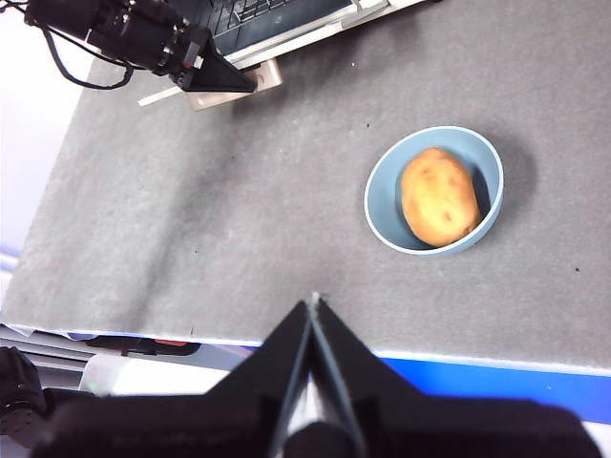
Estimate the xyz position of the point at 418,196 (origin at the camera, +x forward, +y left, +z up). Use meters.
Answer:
(0.370, -0.091, 0.027)

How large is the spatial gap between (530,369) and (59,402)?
54.6 centimetres

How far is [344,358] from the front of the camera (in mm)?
93

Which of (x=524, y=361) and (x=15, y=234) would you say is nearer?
(x=524, y=361)

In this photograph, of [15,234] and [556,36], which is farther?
[15,234]

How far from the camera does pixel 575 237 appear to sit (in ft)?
1.143

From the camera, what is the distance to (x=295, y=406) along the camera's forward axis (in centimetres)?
9.8

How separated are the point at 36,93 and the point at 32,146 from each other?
0.140m

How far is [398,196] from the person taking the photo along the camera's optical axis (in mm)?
421

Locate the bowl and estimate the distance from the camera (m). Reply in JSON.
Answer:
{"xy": [382, 205], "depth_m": 0.411}

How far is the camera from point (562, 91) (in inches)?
15.49

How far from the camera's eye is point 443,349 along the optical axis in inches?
14.69

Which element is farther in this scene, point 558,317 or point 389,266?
point 389,266

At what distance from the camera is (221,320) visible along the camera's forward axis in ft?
1.718

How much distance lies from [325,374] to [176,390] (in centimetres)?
50.2

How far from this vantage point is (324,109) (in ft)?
1.810

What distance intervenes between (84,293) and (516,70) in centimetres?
68.9

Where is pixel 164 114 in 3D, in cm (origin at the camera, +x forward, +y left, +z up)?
(76.4, 26.2, 20.0)
